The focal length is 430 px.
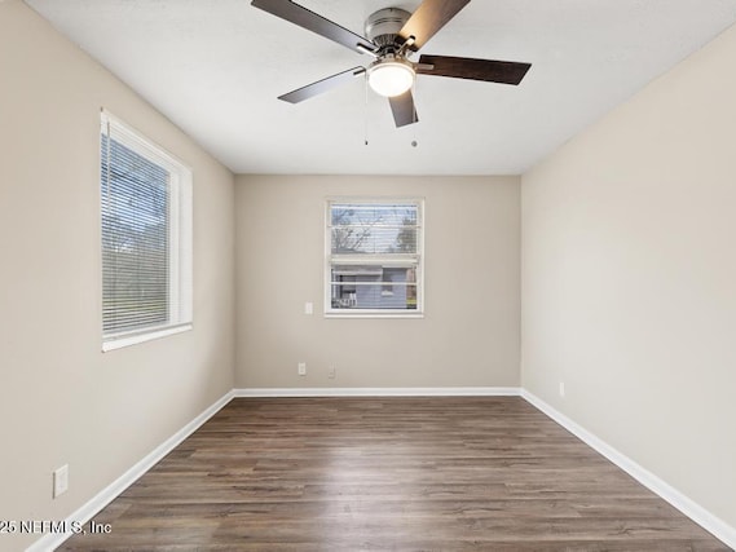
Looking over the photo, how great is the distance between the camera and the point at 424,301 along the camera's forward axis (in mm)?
4672

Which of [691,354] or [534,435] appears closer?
[691,354]

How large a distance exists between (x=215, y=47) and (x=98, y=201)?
1.04 meters

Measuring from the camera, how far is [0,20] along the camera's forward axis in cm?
179

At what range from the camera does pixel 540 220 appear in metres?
4.20

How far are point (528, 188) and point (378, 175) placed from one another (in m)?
1.58

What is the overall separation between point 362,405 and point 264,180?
2566 mm

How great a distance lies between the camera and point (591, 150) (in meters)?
3.21

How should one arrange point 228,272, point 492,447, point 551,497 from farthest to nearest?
point 228,272 → point 492,447 → point 551,497

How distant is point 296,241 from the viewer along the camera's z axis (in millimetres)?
4676

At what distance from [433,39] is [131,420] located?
278cm

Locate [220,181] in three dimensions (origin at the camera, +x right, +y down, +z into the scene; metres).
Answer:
(-1.43, -0.92, 4.27)

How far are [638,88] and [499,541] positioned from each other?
8.74 feet

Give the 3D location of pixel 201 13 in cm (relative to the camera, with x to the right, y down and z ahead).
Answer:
(-74, -116, 194)

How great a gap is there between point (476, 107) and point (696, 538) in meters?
2.69

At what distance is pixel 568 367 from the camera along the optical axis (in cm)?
362

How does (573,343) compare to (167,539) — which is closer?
(167,539)

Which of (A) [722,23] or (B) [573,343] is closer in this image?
(A) [722,23]

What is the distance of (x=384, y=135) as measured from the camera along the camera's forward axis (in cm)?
343

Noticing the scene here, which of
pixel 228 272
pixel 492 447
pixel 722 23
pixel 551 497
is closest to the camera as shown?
pixel 722 23

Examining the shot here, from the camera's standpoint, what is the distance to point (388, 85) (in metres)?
1.91

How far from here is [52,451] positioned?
6.72 ft

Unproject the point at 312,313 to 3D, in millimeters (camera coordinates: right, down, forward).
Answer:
(-593, 402, 4675)
